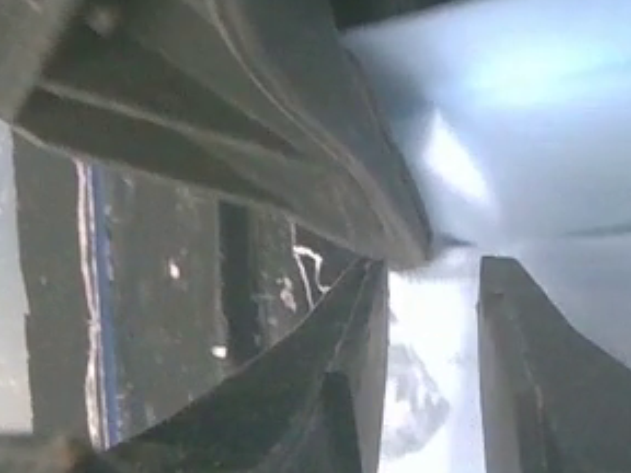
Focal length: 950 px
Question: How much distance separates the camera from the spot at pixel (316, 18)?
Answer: 0.126 meters

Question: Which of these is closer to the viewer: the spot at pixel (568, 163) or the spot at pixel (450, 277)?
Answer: the spot at pixel (568, 163)

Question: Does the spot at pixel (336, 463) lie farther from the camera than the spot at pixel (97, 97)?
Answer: no

